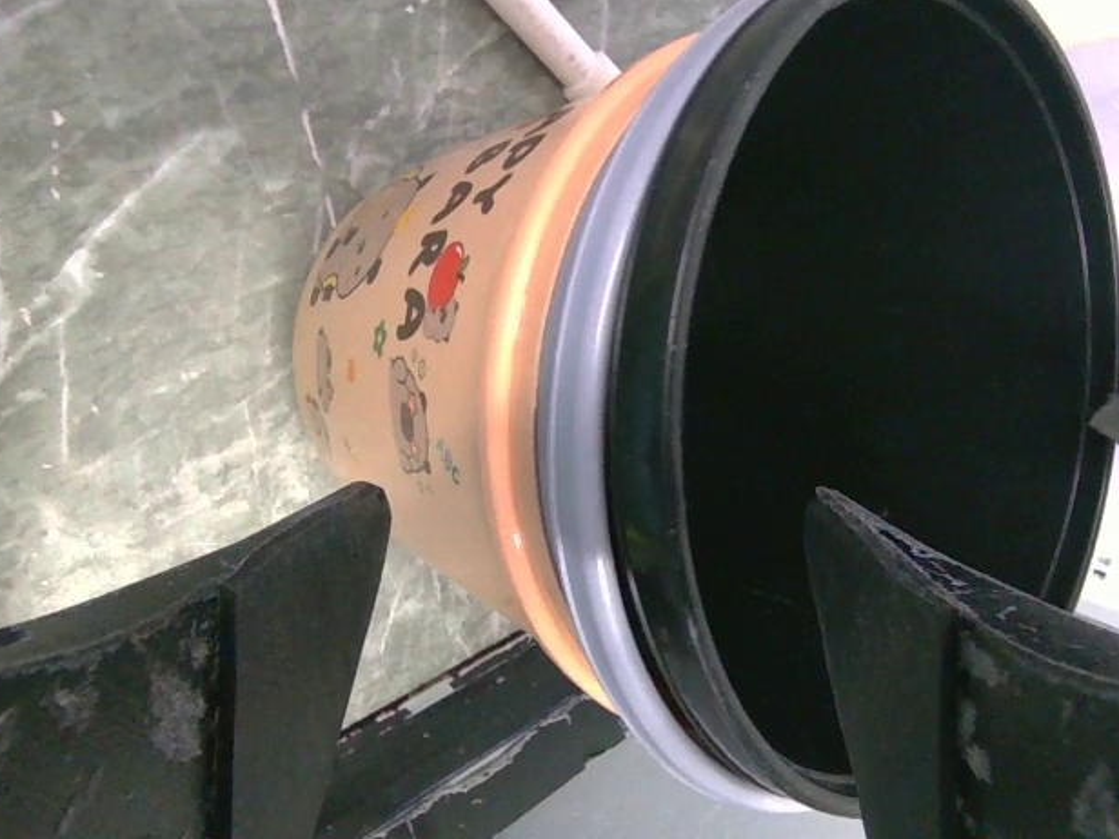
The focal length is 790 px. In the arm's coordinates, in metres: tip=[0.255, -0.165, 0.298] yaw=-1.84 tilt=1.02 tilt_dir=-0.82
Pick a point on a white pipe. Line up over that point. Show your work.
White pipe: pixel (580, 66)
Going straight down, the gripper lands at: (559, 491)
Offset right in the image ≈ 0.184 m
Offset up in the image ≈ 0.190 m
Image right, in the arm's axes = (cos(yaw), sin(yaw)) = (cos(-1.84), sin(-1.84)) = (-0.266, -0.964)
Image up, in the arm's axes = (-sin(yaw), cos(yaw)) = (0.964, -0.266)
Move = offset right · image right + offset up · image up = 0.184 · (-0.266, -0.964) + 0.190 · (0.964, -0.266) = (0.134, -0.228) m
Target = tip + move = (0.255, -0.165) + (0.134, -0.228) = (0.389, -0.393) m
Distance to move = √(0.134² + (-0.228)²) = 0.264 m
Lined up already (within 0.02 m)? 0.264 ≥ 0.02, so no
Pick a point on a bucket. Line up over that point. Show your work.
Bucket: pixel (874, 340)
Going straight down, the gripper lands at: (559, 491)
Offset right in the image ≈ 0.205 m
Offset up in the image ≈ 0.034 m
Image right, in the arm's axes = (cos(yaw), sin(yaw)) = (cos(-1.84), sin(-1.84)) = (-0.266, -0.964)
Image up, in the arm's axes = (-sin(yaw), cos(yaw)) = (0.964, -0.266)
Move = offset right · image right + offset up · image up = 0.205 · (-0.266, -0.964) + 0.034 · (0.964, -0.266) = (-0.022, -0.207) m
Target = tip + move = (0.255, -0.165) + (-0.022, -0.207) = (0.233, -0.372) m
Distance to move = √((-0.022)² + (-0.207)²) = 0.208 m
Lined up already (within 0.02 m)? 0.208 ≥ 0.02, so no
